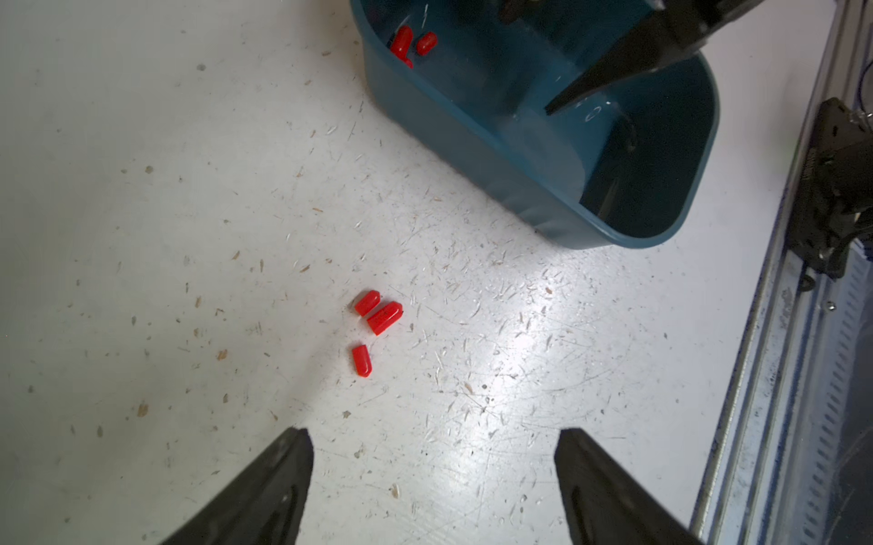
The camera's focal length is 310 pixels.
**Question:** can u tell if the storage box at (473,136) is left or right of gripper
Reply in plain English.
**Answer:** For alignment with the storage box at (473,136), the direction of travel is right.

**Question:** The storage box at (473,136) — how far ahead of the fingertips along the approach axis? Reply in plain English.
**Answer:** Projected onto the approach axis, the distance from the fingertips to the storage box at (473,136) comes to 12.8 cm.

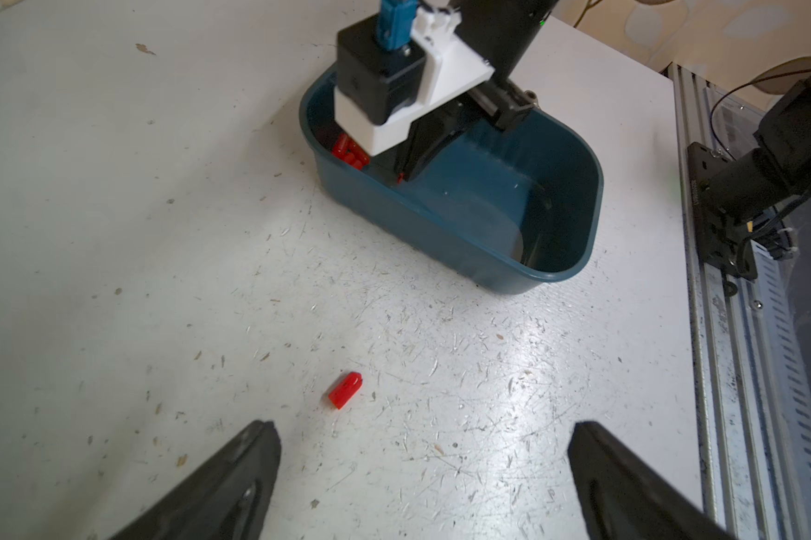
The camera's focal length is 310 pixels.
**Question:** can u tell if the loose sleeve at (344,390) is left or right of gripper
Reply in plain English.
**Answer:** For alignment with the loose sleeve at (344,390), the direction of travel is left.

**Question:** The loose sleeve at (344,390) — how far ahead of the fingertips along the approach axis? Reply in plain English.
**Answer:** Projected onto the approach axis, the distance from the fingertips to the loose sleeve at (344,390) comes to 8.6 cm.

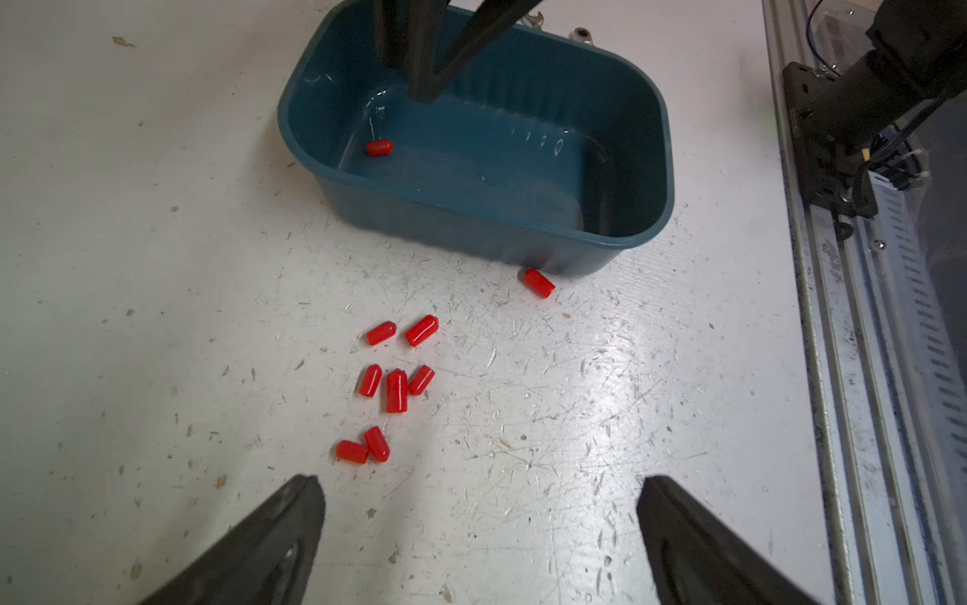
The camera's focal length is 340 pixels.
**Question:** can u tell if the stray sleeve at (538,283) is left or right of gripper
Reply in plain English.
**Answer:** For alignment with the stray sleeve at (538,283), the direction of travel is right.

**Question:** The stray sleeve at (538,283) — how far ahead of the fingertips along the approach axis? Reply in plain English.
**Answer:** Projected onto the approach axis, the distance from the fingertips to the stray sleeve at (538,283) comes to 15.8 cm.

